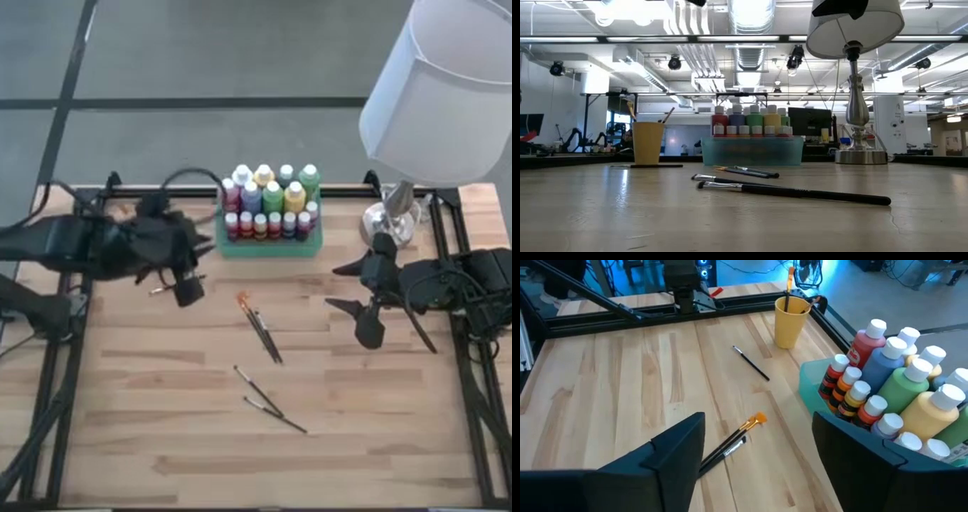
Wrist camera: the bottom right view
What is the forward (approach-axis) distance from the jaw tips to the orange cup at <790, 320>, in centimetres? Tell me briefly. The approach depth from the fingertips to the orange cup at <790, 320> is about 43.6 centimetres.
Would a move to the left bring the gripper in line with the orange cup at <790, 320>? No
